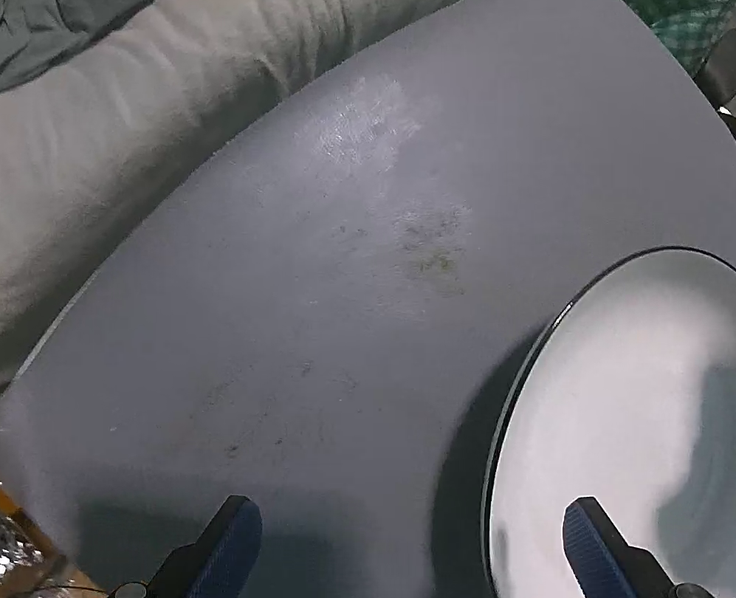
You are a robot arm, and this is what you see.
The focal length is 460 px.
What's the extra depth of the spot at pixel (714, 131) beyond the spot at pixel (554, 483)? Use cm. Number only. 4.6
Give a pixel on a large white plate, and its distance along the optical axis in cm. (626, 427), 14.5 cm
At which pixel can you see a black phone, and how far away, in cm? not found
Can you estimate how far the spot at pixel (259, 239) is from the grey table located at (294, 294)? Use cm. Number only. 2.1
